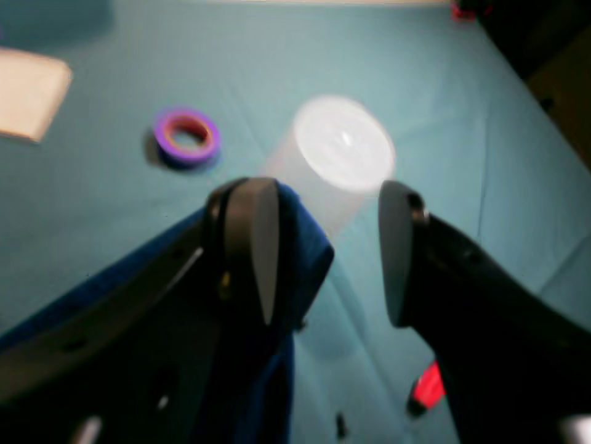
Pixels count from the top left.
Relative to the camera, the surface at (495, 142) sits at a depth of 50 cm.
The depth of the surface at (514, 89) is 61 cm.
The nearer to the camera, of the surface at (64, 259) and the surface at (360, 42), is the surface at (64, 259).
